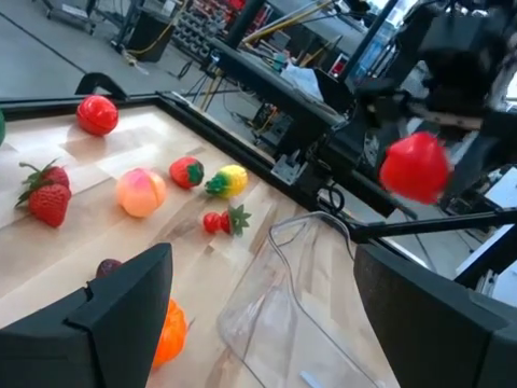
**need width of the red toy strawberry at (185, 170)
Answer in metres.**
About 0.047 metres.

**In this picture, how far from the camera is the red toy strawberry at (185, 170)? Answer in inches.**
About 19.0 inches.

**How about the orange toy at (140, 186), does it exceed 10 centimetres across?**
No.

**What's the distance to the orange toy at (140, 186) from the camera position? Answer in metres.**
About 0.366 metres.

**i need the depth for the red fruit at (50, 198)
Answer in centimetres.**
About 30.0 centimetres.

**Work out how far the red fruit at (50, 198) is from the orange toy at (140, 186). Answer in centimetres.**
About 9.1 centimetres.

